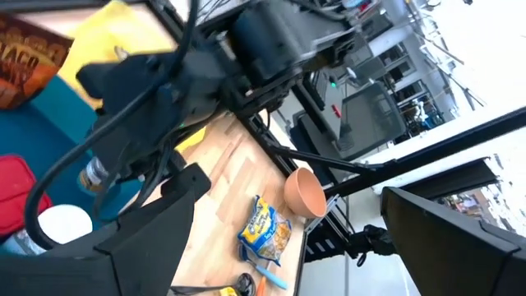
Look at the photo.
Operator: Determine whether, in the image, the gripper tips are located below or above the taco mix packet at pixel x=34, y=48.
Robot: below
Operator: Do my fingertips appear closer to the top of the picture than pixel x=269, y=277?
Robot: yes
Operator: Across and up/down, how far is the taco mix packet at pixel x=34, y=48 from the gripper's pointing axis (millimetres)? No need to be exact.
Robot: left by 269, then up by 62
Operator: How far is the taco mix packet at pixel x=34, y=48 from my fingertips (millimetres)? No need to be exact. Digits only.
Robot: 352
